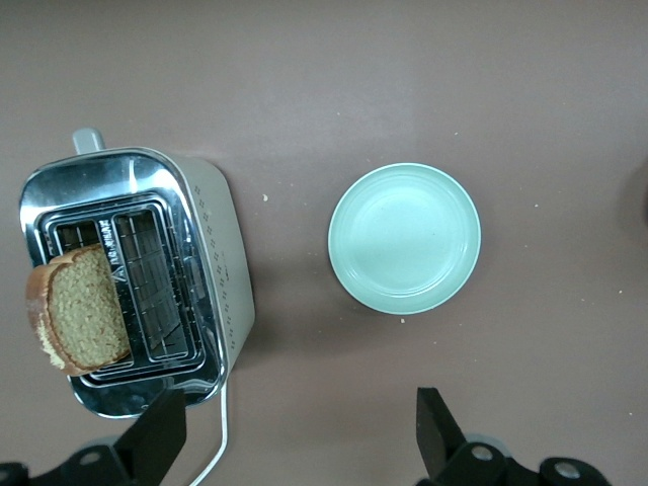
Prompt: Suppose a hand presses on the camera-view right side of the toaster and shoves it sideways; will the toaster go toward the gripper or away from the gripper?
Response: away from the gripper

Prompt: Hand placement for shoving the toaster toward the gripper: left or right side of it, from the camera's view?
Response: left

